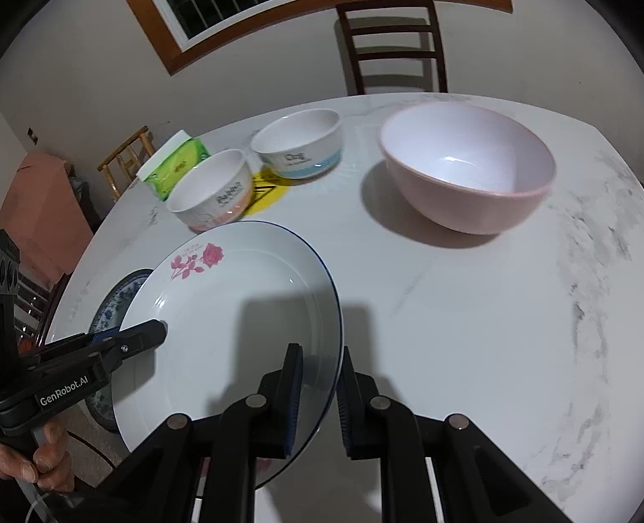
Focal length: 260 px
**In this image, is point x=390, y=343 over 20 inches away from the camera? (yes/no)**
No

**In this image, is point x=380, y=83 over 80 inches away from the camera? (yes/no)**
No

**In this image, is point x=276, y=118 over 15 inches away from the camera? (yes/no)**
Yes

**In this image, is point x=275, y=97 over 80 inches away from the camera? (yes/no)**
No

**In this image, is point x=355, y=266 over 20 inches away from the camera? (yes/no)**
No

**In this image, is point x=134, y=434 over 2 inches away from the camera? (yes/no)**
Yes

